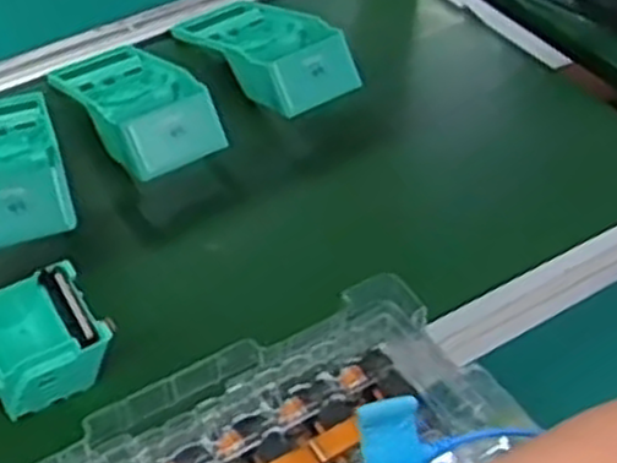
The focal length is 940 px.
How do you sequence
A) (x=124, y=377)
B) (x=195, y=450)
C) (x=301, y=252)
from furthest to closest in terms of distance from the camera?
(x=301, y=252) → (x=124, y=377) → (x=195, y=450)

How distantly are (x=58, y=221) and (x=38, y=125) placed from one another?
5.31 inches

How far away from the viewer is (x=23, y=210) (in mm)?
647

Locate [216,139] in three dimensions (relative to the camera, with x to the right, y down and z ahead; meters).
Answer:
(-0.072, -0.072, 0.732)

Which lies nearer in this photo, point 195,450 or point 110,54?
point 195,450

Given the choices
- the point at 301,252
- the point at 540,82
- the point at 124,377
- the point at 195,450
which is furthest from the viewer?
the point at 540,82

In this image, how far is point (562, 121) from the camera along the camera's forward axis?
93.2cm

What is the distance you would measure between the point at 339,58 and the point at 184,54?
17.3cm

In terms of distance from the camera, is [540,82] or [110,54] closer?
[110,54]

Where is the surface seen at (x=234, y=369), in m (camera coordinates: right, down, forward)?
(-0.036, 0.066, 0.447)

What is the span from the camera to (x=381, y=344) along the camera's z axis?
457 mm

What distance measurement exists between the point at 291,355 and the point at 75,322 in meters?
0.20

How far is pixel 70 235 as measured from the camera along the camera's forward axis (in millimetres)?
686

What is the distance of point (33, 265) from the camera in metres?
0.68

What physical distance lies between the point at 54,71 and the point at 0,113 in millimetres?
83

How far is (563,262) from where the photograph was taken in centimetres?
63.6

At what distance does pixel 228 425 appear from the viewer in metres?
0.43

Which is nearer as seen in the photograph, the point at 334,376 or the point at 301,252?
the point at 334,376

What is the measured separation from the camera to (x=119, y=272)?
2.176 feet

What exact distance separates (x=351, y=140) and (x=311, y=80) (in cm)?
8.9

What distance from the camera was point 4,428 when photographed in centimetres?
56.5

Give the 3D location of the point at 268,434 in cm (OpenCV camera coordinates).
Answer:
(-1.9, 9.4, 43.4)

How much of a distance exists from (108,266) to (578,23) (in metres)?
0.55
